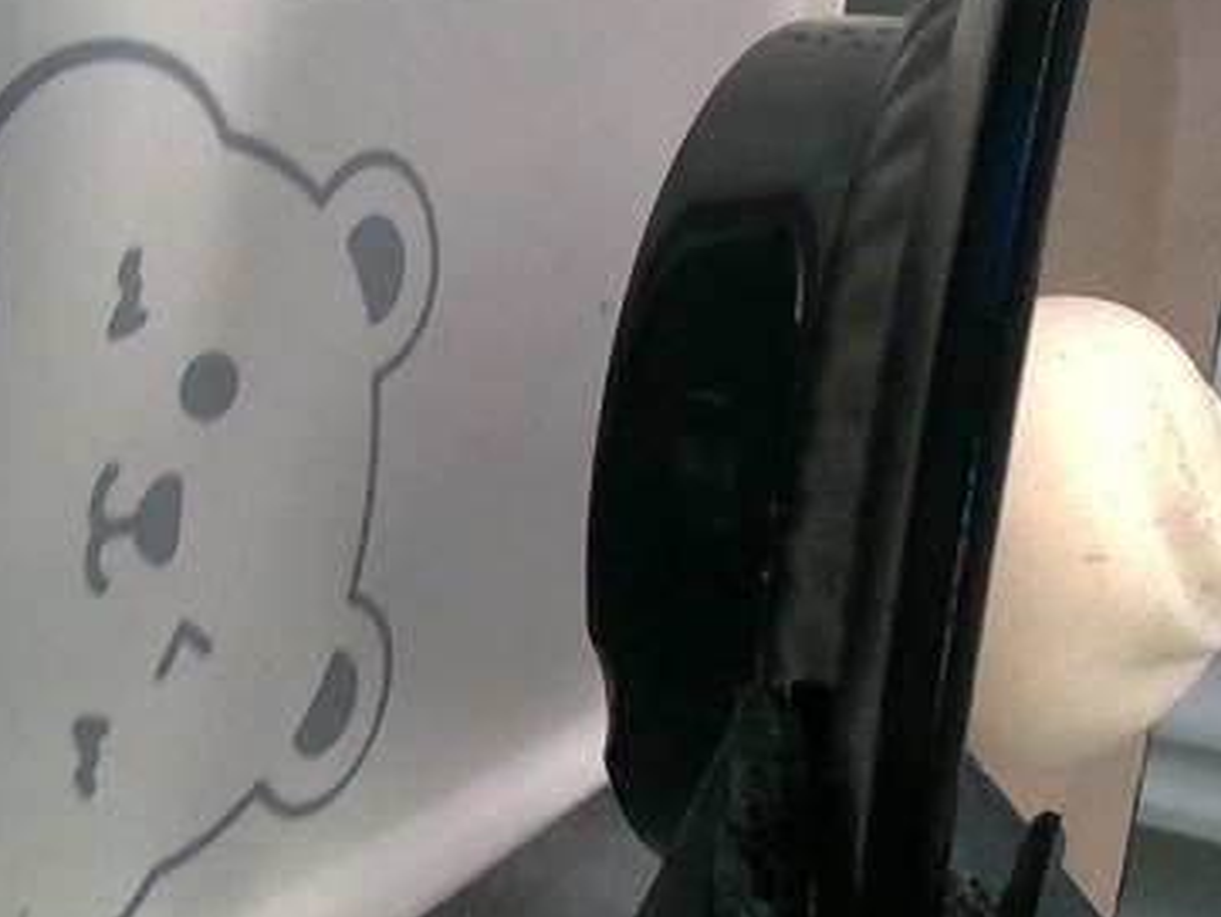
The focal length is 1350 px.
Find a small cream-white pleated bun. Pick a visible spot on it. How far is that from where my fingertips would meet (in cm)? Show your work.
Where the fingertips would meet: at (794, 729), depth ≈ 10.0 cm
Small cream-white pleated bun: at (1127, 546), depth ≈ 14.3 cm
Ahead = object depth − fingertip depth = 14.3 − 10.0 = 4.3 cm
Right of the fingertips ≈ 3.9 cm
Down from the fingertips ≈ -1.0 cm
Straight-line distance = √(ahead² + right² + down²) = √(4.3² + 3.9² + (-1.0)²) = 5.9 cm
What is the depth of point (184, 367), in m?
0.17
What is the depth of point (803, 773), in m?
0.08
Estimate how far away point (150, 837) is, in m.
0.17
